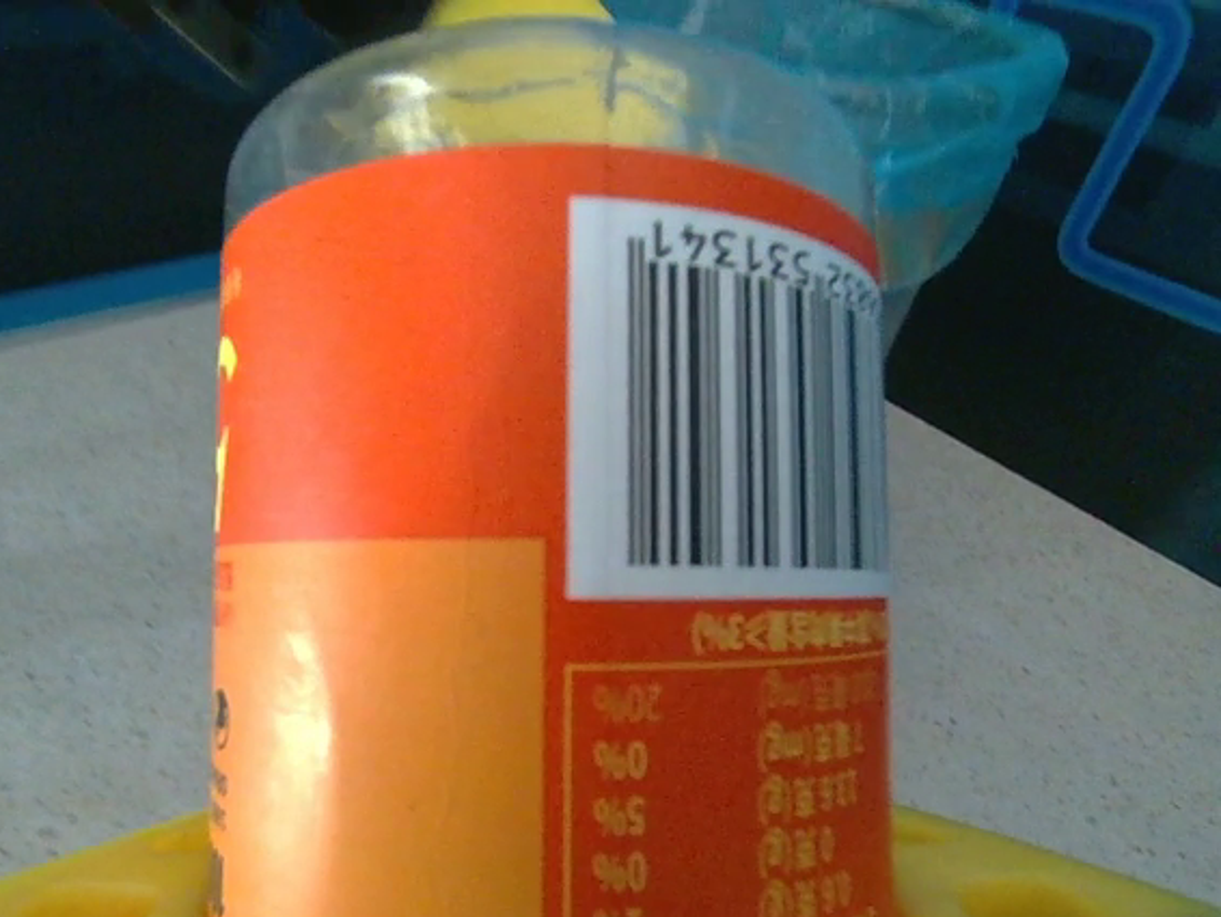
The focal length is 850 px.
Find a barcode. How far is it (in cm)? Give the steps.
Position in the image: (725, 333)
Edges: (728, 216), (728, 596)
Size in pixels = 596 - 216 = 380 px
True size ~ 2.6 cm
Distance from the camera = focal length * true size / size in pixels = 850 * 2.6 / 380 = 5.8 cm
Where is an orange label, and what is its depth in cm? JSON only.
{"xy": [553, 663], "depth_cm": 5.3}
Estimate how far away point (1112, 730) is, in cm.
44.0
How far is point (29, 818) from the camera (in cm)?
34.3
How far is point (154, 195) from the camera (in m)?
0.712
